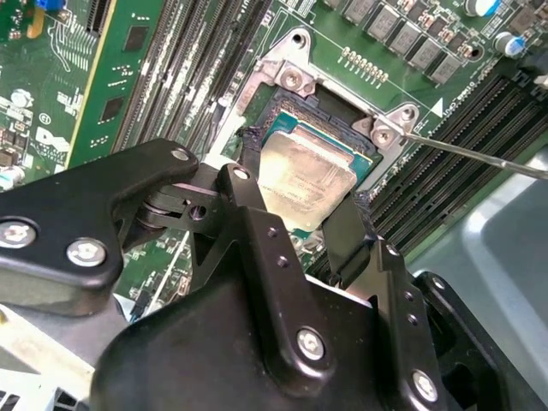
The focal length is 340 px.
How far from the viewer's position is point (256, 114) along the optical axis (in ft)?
0.48

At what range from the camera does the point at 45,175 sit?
172mm

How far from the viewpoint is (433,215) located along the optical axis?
6.78 inches

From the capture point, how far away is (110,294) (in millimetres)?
64

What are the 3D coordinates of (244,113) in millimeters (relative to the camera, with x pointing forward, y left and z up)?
(148, 12, 39)

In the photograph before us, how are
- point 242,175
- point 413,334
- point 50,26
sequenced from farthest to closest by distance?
point 50,26, point 242,175, point 413,334

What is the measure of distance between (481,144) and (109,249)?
15.5 centimetres

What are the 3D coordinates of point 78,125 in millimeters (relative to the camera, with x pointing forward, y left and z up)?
(120, 69, 28)

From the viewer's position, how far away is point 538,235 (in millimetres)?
142

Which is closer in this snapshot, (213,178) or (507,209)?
(213,178)

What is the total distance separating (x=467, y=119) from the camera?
0.14m

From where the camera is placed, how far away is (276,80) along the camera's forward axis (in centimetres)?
13.6

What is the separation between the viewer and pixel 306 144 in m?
0.14

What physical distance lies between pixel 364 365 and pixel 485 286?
0.11 m

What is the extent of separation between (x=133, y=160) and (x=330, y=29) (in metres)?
0.09

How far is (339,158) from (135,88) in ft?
0.30

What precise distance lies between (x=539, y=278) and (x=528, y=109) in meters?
0.07

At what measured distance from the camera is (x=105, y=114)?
131 mm

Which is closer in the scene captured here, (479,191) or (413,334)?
(413,334)

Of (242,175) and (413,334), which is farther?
(242,175)

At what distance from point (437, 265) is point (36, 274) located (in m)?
0.18

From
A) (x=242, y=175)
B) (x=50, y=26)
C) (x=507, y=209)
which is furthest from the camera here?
(x=507, y=209)

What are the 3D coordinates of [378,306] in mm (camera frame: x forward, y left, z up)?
(91, -28, -28)
